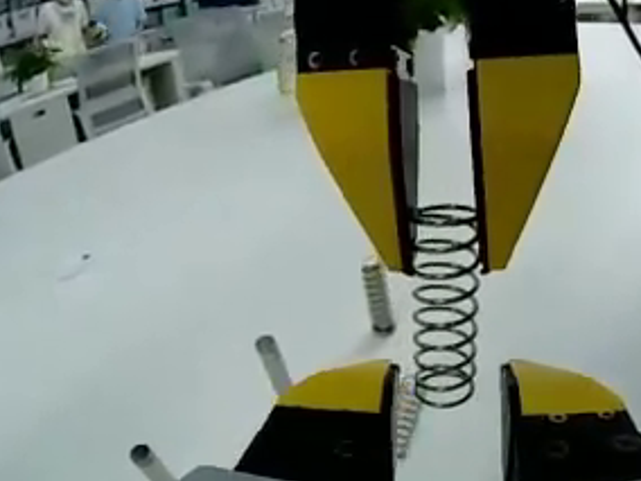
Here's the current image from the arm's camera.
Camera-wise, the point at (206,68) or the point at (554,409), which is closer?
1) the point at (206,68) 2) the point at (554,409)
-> 2) the point at (554,409)
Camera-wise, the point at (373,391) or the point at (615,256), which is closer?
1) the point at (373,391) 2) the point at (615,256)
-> 1) the point at (373,391)
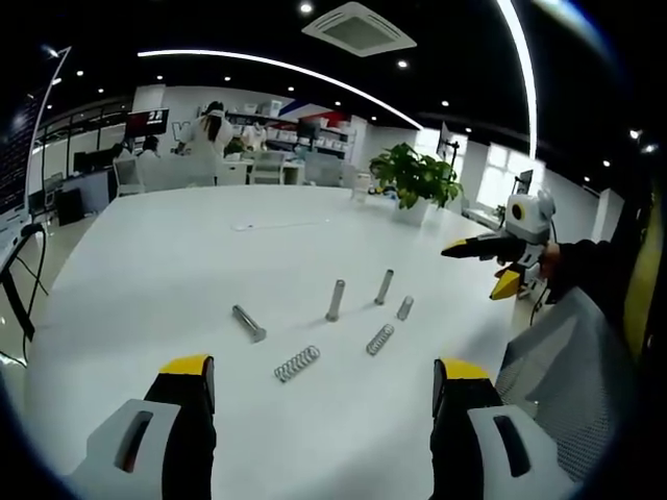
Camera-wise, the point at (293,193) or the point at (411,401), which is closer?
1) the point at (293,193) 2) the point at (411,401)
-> 2) the point at (411,401)
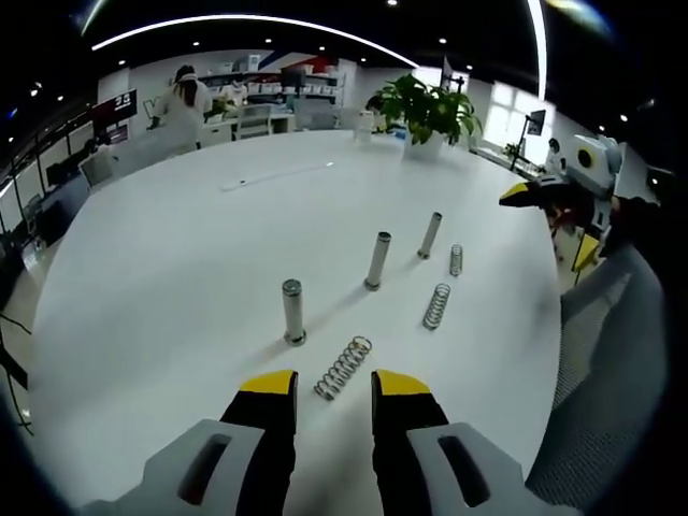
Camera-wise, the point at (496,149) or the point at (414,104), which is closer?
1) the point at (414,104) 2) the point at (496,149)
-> 1) the point at (414,104)
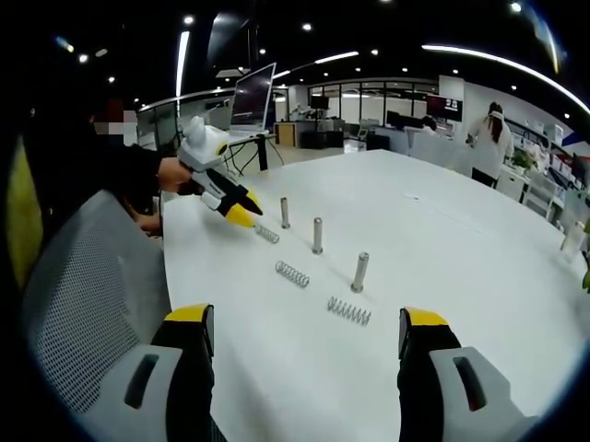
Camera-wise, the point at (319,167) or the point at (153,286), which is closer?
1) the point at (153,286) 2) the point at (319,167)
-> 1) the point at (153,286)
